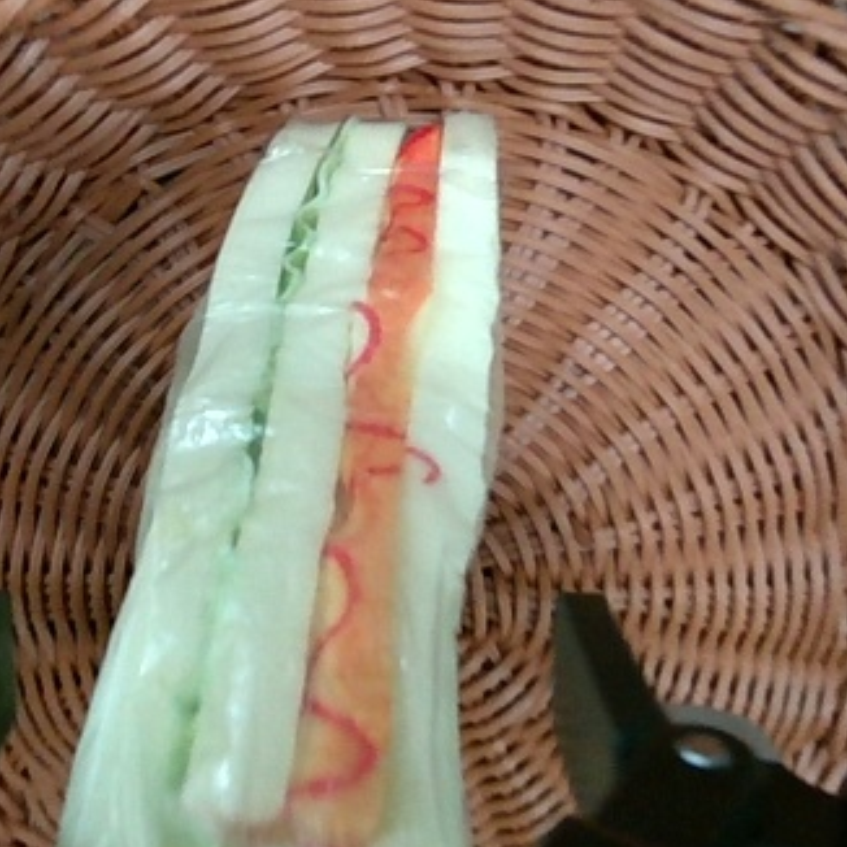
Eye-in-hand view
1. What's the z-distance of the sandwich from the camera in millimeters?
142
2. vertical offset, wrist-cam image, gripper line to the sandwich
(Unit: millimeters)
up by 24
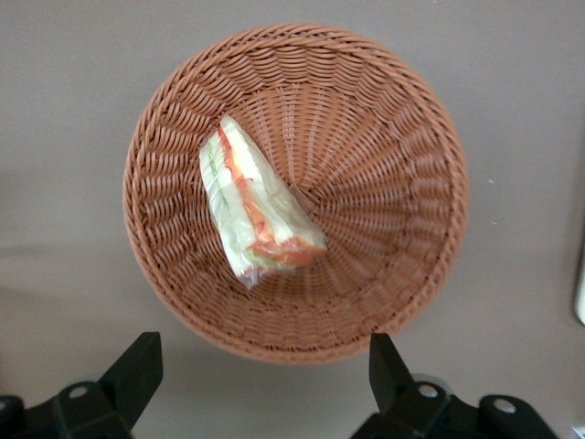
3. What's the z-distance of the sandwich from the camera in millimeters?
249
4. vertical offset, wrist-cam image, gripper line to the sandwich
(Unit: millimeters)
up by 50
